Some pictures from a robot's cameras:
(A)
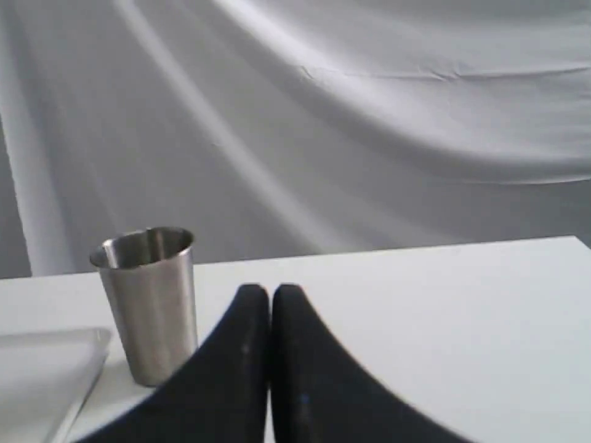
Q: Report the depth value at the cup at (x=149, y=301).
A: Approximately 453 millimeters
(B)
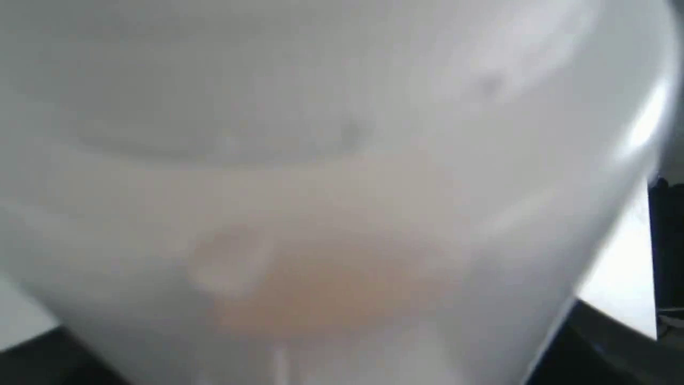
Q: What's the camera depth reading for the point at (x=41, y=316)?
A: Approximately 234 millimeters
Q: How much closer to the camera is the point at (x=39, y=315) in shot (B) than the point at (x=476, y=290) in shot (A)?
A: 398 millimeters
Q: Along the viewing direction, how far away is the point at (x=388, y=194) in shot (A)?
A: Approximately 1197 millimeters
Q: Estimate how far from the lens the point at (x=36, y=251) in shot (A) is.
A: Approximately 1293 millimeters
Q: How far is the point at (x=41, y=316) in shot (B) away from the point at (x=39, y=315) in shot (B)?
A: Approximately 1 millimeter
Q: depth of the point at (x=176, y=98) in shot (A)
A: Approximately 1127 millimeters
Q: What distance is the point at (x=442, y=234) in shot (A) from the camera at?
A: Approximately 1225 millimeters
